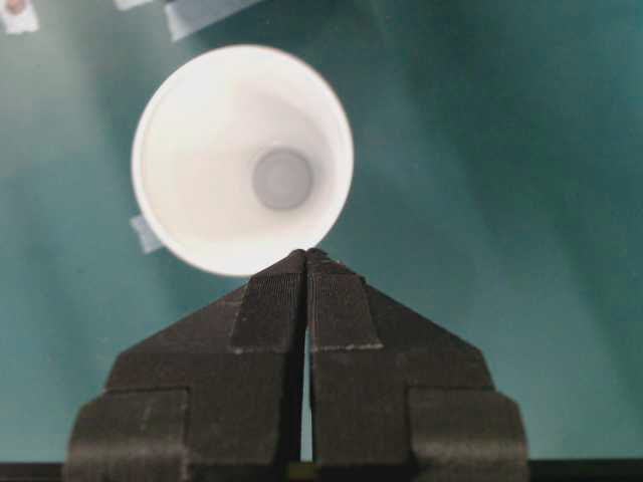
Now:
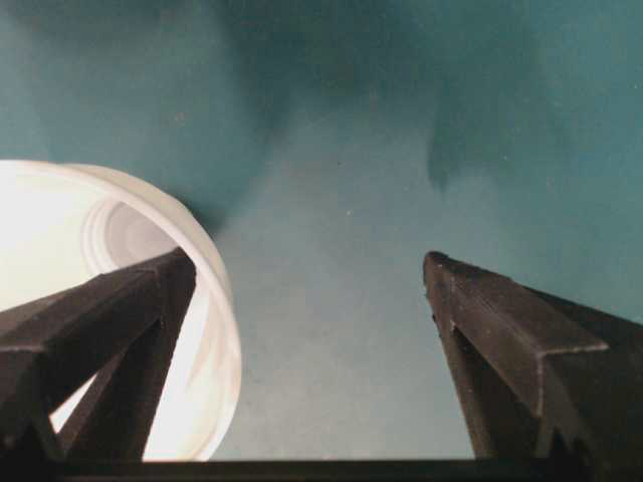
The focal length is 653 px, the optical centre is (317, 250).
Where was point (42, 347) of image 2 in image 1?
on the gripper
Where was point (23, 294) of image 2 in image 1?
[188, 216]
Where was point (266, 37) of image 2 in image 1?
[371, 48]
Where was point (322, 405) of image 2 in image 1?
hidden
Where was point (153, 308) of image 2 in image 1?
on the gripper
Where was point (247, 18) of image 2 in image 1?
[360, 37]
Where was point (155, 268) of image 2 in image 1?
on the gripper
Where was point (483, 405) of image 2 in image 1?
on the gripper
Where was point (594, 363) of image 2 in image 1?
on the gripper
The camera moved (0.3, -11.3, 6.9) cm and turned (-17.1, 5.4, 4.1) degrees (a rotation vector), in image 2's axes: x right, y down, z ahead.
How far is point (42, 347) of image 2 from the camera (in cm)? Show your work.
In image 1: it moves with the camera, so can't triangulate
Depth ~ 9.2 cm
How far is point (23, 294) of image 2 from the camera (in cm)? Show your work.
In image 1: (188, 216)
Lens distortion: small
With the camera's turn undone = (188, 216) rotated by (17.1, -5.4, -4.1) degrees = (102, 21)
Shift in y = 21 - 294 = -273 px
Pixels from centre = 21 - 250 = -229 px
Depth = (focal length * move down - pixels from centre * move ahead) / shift = (653 * (-11.3) - (-229) * 6.9) / (-273) = (-7378.9 - (-1580.1)) / (-273) = -5798.8 / (-273) = 21.2 cm
